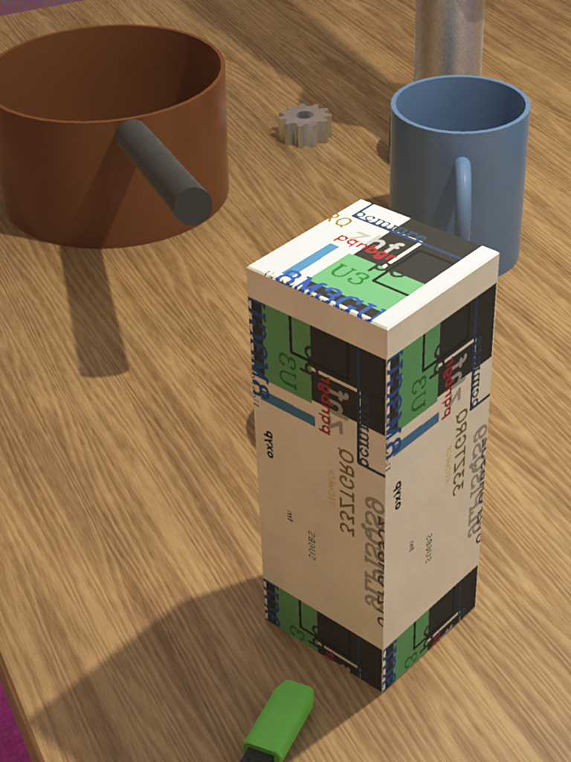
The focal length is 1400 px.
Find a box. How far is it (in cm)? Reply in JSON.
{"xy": [371, 434], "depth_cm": 55.1}
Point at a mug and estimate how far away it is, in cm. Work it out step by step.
Location: (462, 164)
Opposite edges: (389, 168), (524, 179)
Apparent size = √((524 - 389)² + (179 - 168)²) = 135 px
Real size ≈ 8.6 cm
Depth = focal length · real size / apparent size = 1400 · 8.6 / 135 = 89.2 cm
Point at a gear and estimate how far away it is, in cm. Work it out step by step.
Location: (305, 126)
Opposite edges: (278, 126), (331, 125)
Apparent size = √((331 - 278)² + (126 - 125)²) = 53 px
Real size ≈ 4.1 cm
Depth = focal length · real size / apparent size = 1400 · 4.1 / 53 = 108.3 cm
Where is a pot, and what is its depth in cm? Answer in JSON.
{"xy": [91, 160], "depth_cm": 92.2}
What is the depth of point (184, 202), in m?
0.77
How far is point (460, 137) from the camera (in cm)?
85.1
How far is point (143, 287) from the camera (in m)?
0.92
